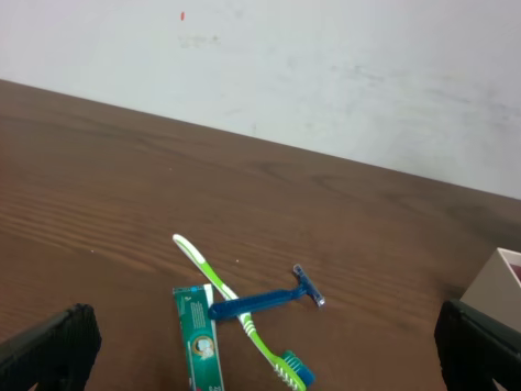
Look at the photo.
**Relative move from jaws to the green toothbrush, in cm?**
2.0 centimetres right / 15.4 centimetres down / 10.1 centimetres forward.

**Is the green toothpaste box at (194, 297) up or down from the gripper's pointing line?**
Down.

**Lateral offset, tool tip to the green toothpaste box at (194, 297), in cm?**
5.3 centimetres left.

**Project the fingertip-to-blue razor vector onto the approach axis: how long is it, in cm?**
Approx. 14.3 centimetres.

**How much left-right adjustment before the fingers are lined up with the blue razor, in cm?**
2.6 centimetres left.

